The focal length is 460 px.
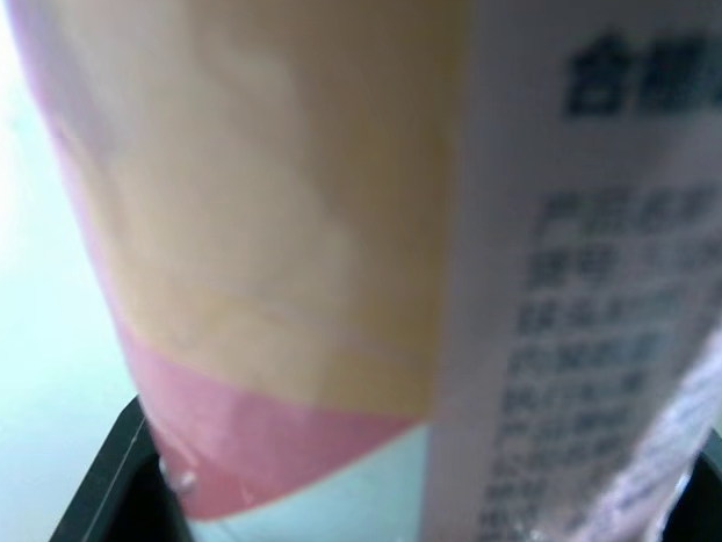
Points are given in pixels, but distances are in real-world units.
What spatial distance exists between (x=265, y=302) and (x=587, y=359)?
1.50 inches

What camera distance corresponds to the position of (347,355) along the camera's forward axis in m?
0.052

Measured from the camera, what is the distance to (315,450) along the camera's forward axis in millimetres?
56

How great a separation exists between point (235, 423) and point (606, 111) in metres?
0.056

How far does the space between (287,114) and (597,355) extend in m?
0.044

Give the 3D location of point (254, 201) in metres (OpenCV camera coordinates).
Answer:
(-0.012, -0.008, 0.050)

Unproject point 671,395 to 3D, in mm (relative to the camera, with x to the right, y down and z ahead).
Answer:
(39, 16, 57)

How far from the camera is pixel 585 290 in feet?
0.164

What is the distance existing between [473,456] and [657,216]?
3.4 centimetres

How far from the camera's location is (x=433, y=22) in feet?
0.137

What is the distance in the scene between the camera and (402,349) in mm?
51

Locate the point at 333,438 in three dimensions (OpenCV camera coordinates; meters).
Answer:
(-0.003, 0.020, 0.055)

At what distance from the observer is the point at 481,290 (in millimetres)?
49

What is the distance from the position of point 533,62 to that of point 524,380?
0.110ft

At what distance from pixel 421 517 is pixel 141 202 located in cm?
5.4

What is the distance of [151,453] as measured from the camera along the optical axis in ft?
0.213

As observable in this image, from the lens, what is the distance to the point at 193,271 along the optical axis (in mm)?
57

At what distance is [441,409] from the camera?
0.171 feet
